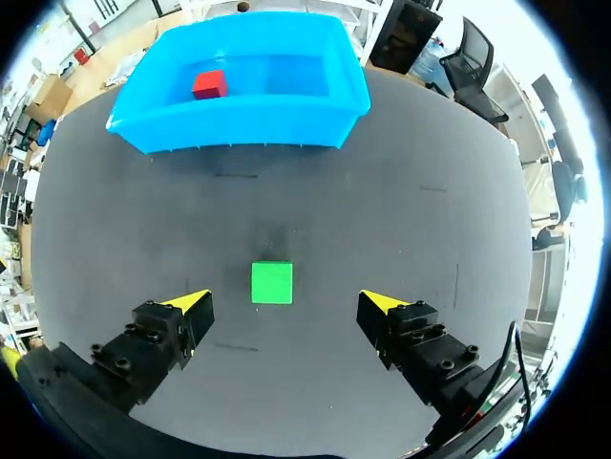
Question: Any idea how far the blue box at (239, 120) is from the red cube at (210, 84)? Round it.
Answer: Roughly 0.07 metres.

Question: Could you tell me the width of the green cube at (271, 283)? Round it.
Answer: Roughly 0.03 metres.

